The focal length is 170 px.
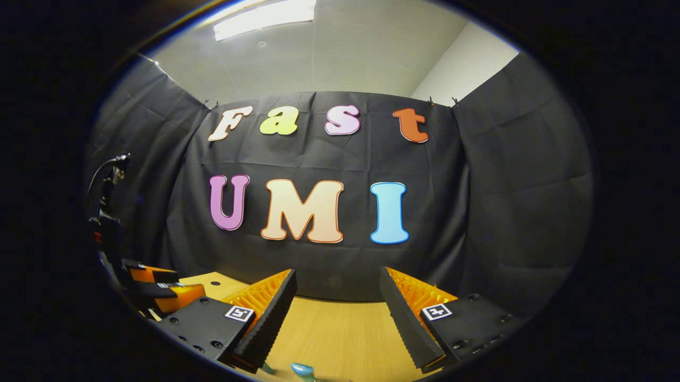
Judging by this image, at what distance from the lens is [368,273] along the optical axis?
2.326 ft

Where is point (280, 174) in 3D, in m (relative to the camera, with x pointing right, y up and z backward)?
(-0.303, 0.122, -0.819)

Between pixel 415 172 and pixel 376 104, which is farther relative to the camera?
pixel 376 104

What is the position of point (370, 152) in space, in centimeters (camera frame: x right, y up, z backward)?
(15.6, 25.5, -85.5)

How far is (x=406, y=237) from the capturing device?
0.736 meters

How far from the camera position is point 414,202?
0.775m

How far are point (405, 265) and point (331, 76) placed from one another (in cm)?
272.4

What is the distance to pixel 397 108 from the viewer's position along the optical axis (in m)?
0.929

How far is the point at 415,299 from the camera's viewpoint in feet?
0.287

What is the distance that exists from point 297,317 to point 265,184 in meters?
0.729

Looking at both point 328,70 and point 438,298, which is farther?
point 328,70

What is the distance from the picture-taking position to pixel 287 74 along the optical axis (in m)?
1.853

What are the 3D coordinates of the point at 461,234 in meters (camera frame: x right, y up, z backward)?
(0.653, -0.240, -0.726)

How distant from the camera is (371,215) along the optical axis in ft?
2.540

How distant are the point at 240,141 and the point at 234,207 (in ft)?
1.529

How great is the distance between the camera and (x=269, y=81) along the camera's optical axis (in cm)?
197.2

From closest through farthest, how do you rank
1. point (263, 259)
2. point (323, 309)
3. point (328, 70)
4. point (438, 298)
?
point (438, 298) → point (323, 309) → point (263, 259) → point (328, 70)

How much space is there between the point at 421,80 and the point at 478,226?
241.2cm

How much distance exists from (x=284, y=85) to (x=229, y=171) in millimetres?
2294

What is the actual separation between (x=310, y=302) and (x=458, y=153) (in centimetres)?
122.6

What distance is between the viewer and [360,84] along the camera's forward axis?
209.1 cm

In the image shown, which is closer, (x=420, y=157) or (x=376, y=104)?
(x=420, y=157)

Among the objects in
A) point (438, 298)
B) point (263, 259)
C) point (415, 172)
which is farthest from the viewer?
point (415, 172)
